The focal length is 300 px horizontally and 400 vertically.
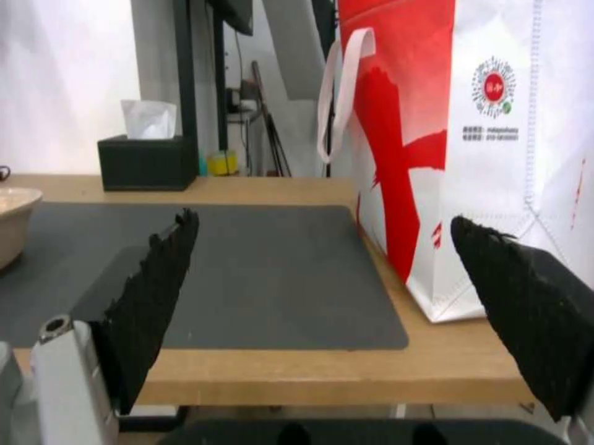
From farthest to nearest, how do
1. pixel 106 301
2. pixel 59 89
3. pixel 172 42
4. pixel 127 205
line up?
pixel 172 42
pixel 59 89
pixel 127 205
pixel 106 301

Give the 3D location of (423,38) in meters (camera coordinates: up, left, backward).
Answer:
(0.145, -0.132, -0.311)

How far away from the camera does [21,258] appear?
1.482 ft

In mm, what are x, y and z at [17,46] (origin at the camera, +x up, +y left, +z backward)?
(366, 772, -819)

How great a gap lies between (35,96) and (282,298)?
0.934m

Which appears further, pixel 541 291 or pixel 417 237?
pixel 417 237

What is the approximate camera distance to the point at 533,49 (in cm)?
29.8

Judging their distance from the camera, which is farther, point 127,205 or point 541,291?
point 127,205

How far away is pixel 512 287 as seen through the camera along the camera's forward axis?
0.302 ft

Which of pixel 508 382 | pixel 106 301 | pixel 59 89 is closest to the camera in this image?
pixel 106 301

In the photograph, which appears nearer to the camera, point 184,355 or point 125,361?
point 125,361

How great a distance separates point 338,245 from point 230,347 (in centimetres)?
25.1

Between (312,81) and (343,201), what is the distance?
1.341m

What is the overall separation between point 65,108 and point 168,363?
86.1 cm

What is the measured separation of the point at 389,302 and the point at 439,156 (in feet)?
0.479

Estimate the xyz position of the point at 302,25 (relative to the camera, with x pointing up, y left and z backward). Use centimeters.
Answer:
(85.5, -3.1, -172.1)

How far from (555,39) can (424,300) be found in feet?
0.778

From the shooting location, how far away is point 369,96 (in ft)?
1.195

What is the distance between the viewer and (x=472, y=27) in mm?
296

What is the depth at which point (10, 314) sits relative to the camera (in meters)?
0.343

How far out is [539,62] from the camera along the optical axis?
0.981ft

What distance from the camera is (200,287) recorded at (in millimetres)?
396

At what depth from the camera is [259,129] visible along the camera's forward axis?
9.222ft
